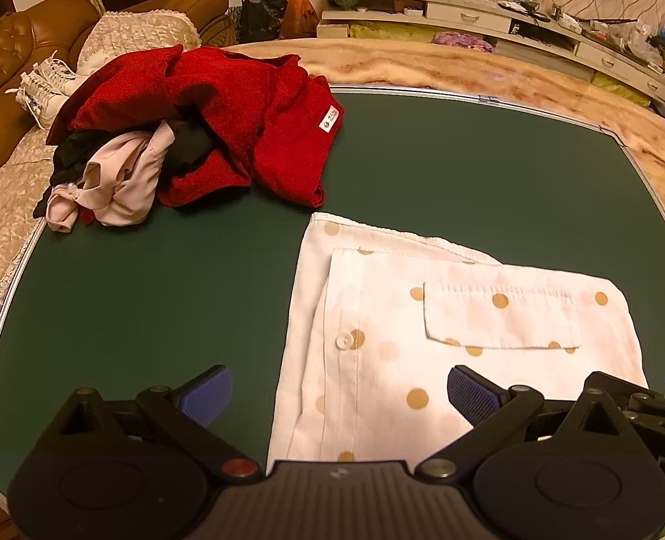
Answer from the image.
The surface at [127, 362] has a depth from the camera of 0.236 m.
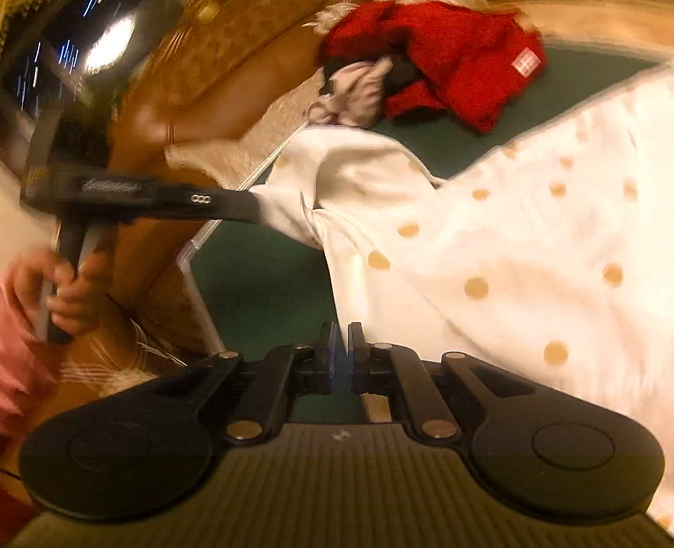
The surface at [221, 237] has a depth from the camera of 0.512 m.
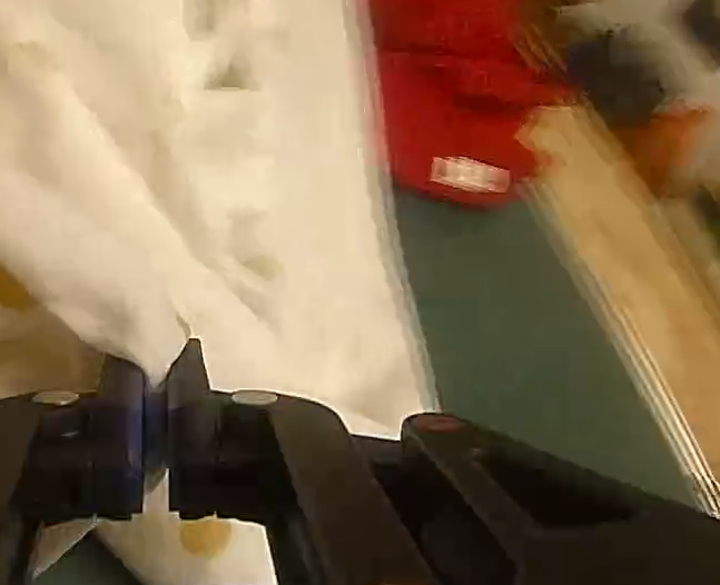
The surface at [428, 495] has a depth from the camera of 0.087 m.
